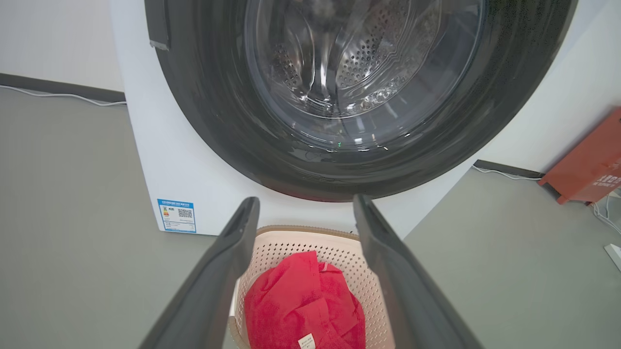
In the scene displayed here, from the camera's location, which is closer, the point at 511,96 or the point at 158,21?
the point at 158,21

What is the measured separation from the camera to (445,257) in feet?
2.301

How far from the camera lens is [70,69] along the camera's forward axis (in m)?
0.820

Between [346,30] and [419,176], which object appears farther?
[419,176]

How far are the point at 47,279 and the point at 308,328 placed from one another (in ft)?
1.661

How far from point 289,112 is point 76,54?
940 mm

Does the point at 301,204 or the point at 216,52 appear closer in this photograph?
the point at 216,52

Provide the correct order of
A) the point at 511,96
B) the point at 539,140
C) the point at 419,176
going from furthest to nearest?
the point at 539,140, the point at 419,176, the point at 511,96

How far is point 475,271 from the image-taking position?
2.252ft

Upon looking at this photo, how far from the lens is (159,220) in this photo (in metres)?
0.514

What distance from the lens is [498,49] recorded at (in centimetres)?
28.2

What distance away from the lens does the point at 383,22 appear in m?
0.316

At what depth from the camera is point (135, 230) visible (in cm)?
54.1

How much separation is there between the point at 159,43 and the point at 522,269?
109.1cm

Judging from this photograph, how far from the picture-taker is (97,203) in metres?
0.567

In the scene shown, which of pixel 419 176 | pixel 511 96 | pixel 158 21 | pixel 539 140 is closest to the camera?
pixel 158 21

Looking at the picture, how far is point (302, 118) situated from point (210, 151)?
162 millimetres

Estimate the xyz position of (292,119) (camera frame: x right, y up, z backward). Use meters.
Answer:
(-0.025, 0.077, -0.376)

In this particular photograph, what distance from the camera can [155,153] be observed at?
39.5 cm

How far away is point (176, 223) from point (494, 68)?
2.083 feet

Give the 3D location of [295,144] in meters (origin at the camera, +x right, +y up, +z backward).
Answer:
(-0.021, 0.038, -0.382)

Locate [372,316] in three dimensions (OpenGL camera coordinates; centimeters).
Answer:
(12.7, -29.3, -45.7)
